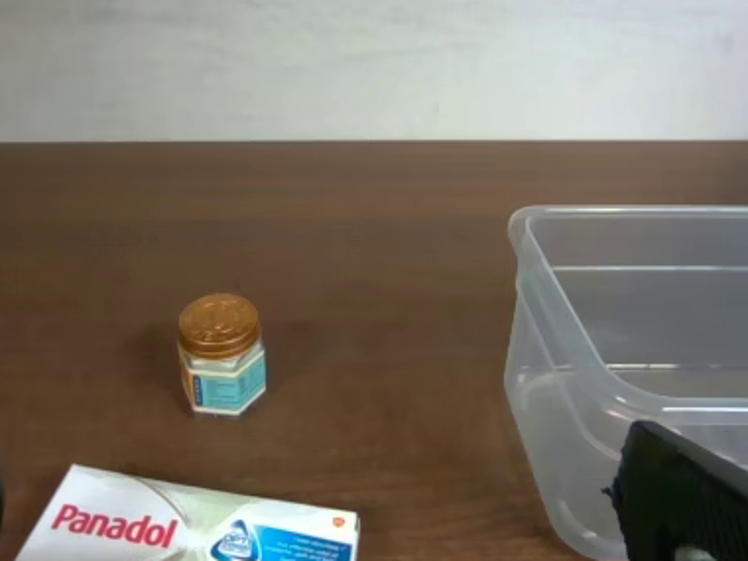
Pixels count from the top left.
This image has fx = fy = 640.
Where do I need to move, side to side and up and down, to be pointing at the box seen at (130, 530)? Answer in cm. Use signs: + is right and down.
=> (-6.8, 13.2)
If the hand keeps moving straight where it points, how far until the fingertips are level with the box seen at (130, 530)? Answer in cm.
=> 9.4
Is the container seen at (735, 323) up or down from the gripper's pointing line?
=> down
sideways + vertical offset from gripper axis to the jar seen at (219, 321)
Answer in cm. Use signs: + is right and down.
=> (-4.6, 10.2)
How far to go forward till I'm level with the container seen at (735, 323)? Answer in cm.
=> 22.6
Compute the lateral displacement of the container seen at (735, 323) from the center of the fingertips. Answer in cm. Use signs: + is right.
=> 23.5
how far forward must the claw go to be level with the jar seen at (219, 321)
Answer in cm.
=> 18.8
